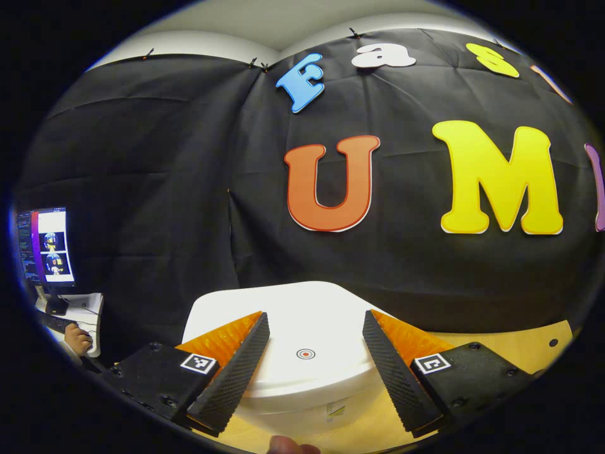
### Camera-to-white garbage bin @ <298, 328> range?
A) 16 cm
B) 5 cm
C) 9 cm
A

### How far does pixel <378, 116> sit from the white garbage bin @ <298, 328>?
A) 58 cm
B) 82 cm
A

### Distance, pixel <399, 140> to pixel <174, 240>?
A) 127 cm
B) 81 cm
B

### Please tell me the depth of pixel <437, 280> as seen from the camera.
A) 79 cm
B) 37 cm
C) 116 cm
D) 55 cm
B

### Depth reading at pixel <378, 116>?
A) 28 cm
B) 45 cm
B

### Depth estimate for pixel <174, 240>, please.
A) 64 cm
B) 113 cm
A

### How far away does pixel <288, 110> sit from the point where this was shot?
A) 20 cm
B) 65 cm
C) 11 cm
D) 36 cm
B

